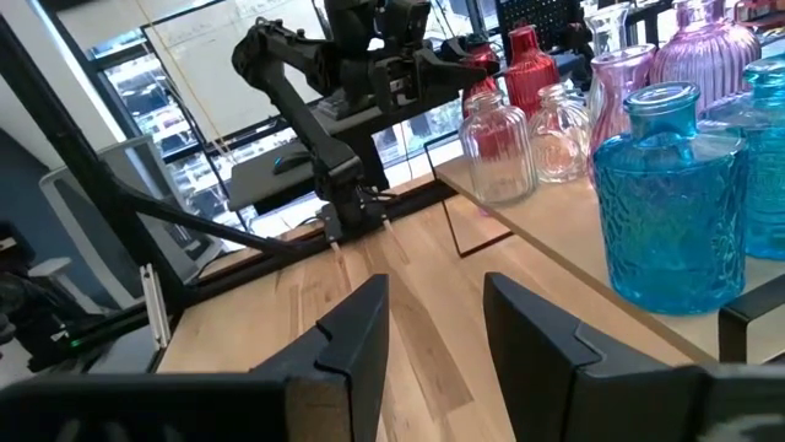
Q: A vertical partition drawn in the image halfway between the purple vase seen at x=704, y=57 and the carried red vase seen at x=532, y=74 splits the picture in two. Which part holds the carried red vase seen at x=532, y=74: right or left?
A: Left.
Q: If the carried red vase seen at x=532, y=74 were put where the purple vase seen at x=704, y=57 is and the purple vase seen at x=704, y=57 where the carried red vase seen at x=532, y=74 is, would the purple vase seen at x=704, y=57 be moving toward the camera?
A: No.
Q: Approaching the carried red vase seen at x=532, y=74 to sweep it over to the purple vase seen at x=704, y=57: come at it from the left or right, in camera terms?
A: Left.
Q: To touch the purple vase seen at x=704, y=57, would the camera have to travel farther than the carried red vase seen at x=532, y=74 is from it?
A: No.
